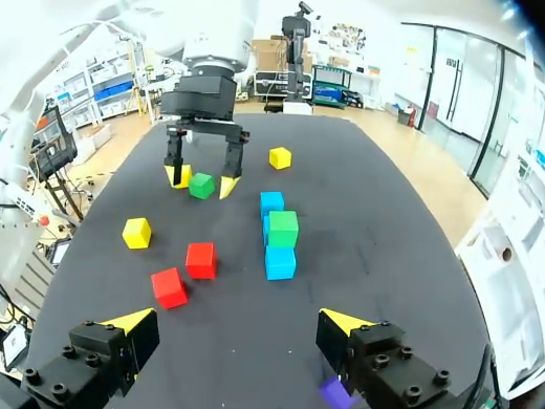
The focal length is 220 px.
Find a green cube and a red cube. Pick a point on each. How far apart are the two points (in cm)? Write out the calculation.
Green cube: pixel (284, 227), depth ~ 23.0 cm
Red cube: pixel (200, 260), depth ~ 24.0 cm
Gap in the image plane ~ 9.7 cm
Depth gap = 24.0 - 23.0 = 1.0 cm
Straight-line distance = sqrt(gap in the image plane**2 + depth gap**2) = sqrt(9.7**2 + 1.0**2) = 9.8 cm
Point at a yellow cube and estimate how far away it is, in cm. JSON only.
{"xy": [137, 231], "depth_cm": 27.1}
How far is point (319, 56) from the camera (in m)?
3.06
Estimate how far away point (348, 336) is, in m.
0.07
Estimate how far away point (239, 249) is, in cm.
28.8
